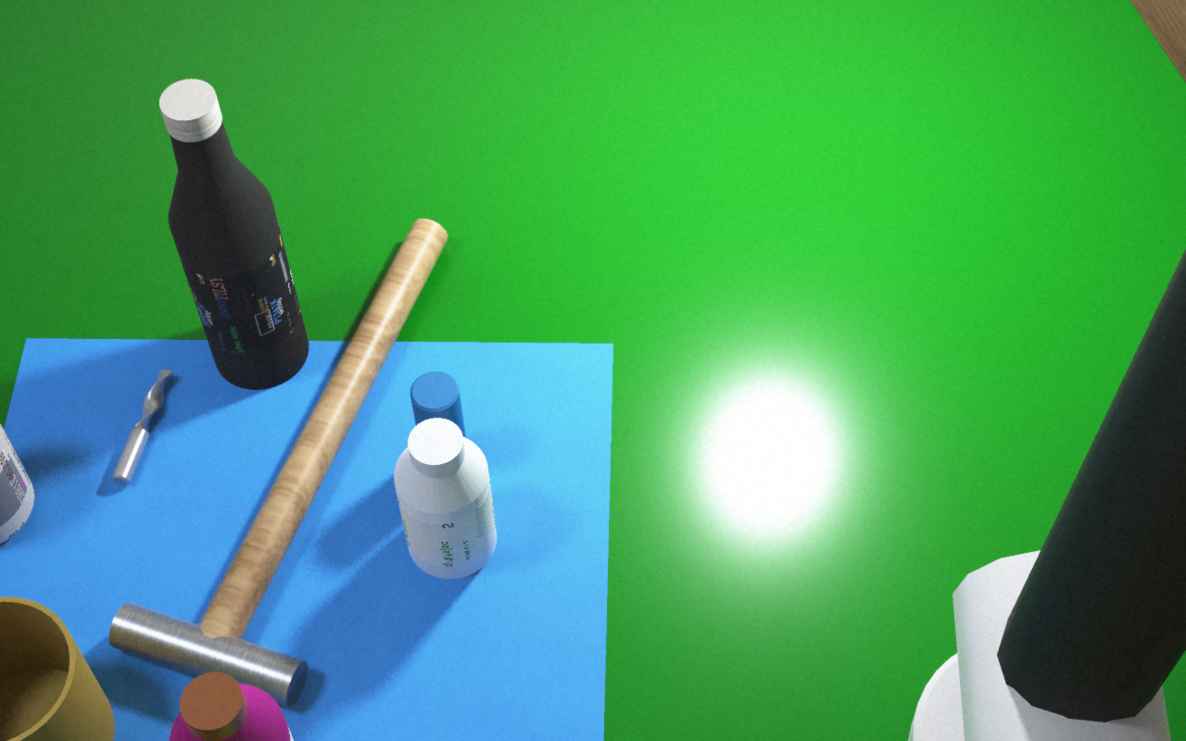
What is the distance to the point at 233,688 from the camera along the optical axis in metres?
0.873

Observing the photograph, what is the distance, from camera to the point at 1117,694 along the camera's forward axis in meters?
0.822

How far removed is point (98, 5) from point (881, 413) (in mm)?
652

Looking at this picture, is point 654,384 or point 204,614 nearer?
point 204,614

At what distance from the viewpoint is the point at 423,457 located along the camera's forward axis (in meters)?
0.982

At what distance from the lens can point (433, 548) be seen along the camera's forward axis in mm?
1034

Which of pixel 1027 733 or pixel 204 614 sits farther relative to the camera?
pixel 204 614

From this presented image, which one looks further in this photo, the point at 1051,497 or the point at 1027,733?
the point at 1051,497

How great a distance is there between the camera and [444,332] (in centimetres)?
116.3

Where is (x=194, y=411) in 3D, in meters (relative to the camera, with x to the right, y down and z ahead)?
(-0.247, 0.026, 1.132)

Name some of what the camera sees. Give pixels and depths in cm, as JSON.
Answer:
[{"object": "hammer", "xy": [286, 504], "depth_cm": 106.4}]

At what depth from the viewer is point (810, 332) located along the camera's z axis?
115.8 centimetres

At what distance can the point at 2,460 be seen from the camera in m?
1.038

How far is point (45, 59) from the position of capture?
130.8 cm

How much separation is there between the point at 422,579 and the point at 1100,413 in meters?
0.425

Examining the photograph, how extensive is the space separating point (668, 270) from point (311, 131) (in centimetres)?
27.4

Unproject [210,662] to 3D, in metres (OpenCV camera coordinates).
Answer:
(-0.211, 0.162, 1.009)

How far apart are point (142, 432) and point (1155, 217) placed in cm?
66.7
